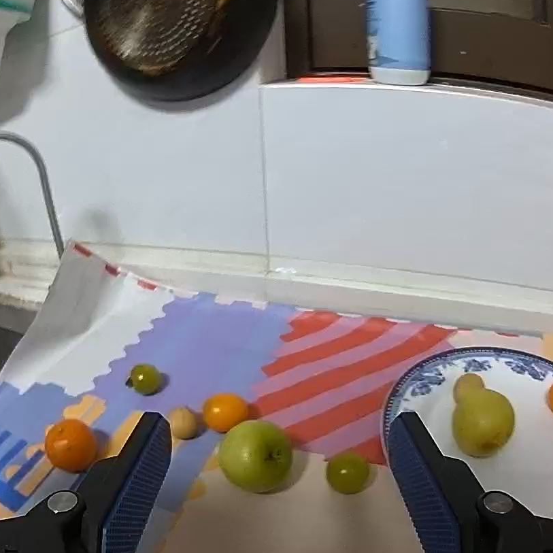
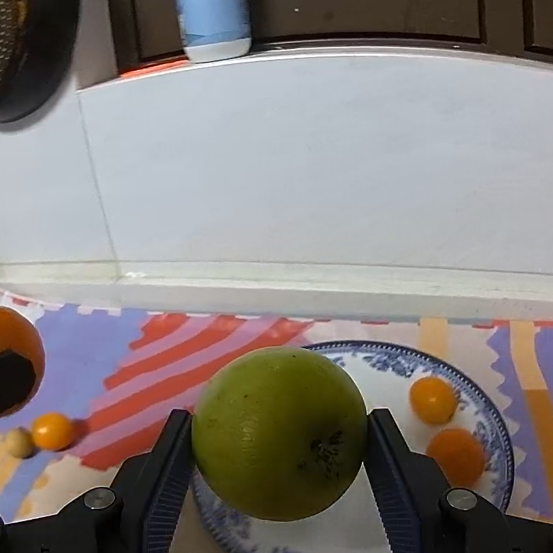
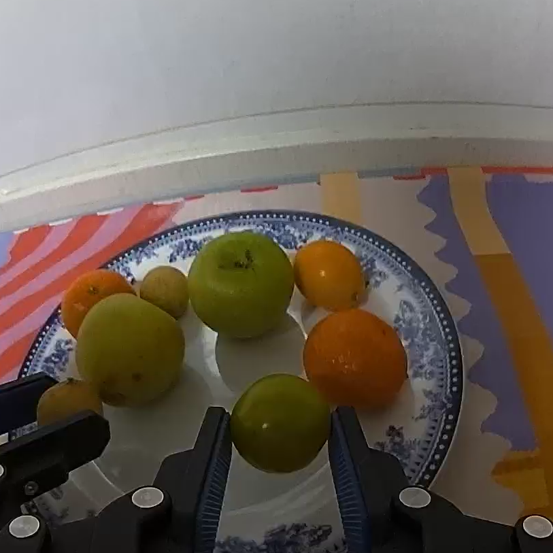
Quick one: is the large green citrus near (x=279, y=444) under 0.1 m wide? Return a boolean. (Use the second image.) True
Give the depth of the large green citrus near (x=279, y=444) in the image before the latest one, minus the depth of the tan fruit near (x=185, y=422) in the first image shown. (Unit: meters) -0.210 m
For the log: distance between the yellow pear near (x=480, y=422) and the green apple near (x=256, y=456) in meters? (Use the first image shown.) 0.155 m
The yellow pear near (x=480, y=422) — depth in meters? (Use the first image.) 0.261 m
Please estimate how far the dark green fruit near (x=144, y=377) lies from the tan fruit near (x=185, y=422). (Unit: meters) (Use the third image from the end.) 0.069 m
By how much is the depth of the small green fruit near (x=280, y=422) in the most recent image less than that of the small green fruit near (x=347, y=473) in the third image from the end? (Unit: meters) 0.144 m
